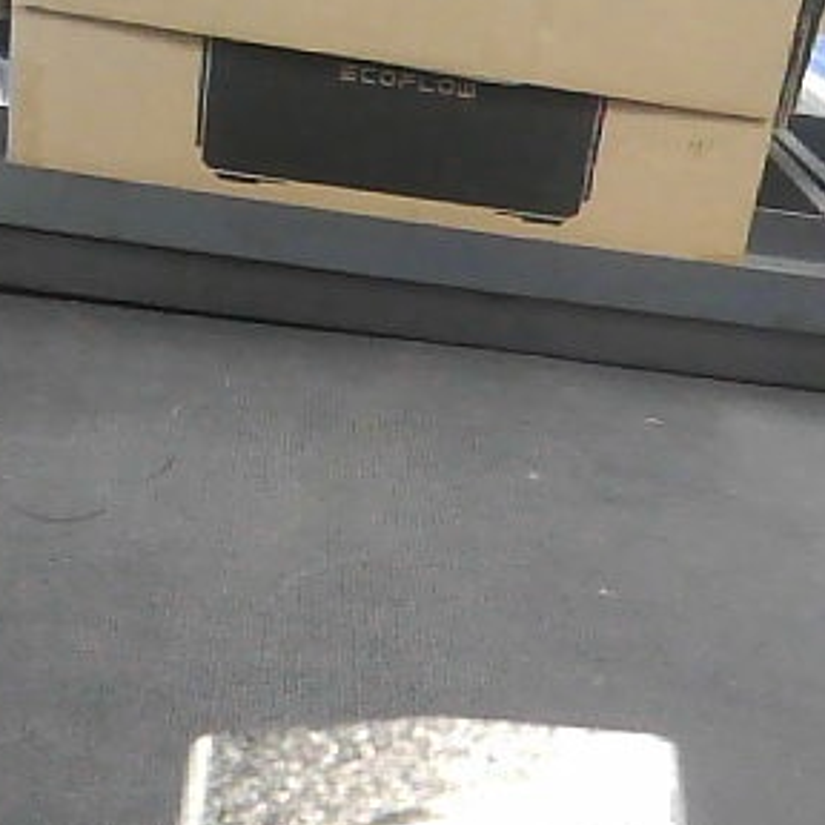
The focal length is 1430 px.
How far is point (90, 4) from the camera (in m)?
0.869
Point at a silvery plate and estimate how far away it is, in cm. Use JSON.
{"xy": [431, 797], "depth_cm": 13.0}
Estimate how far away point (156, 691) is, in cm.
58.2
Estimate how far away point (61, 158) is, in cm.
90.5
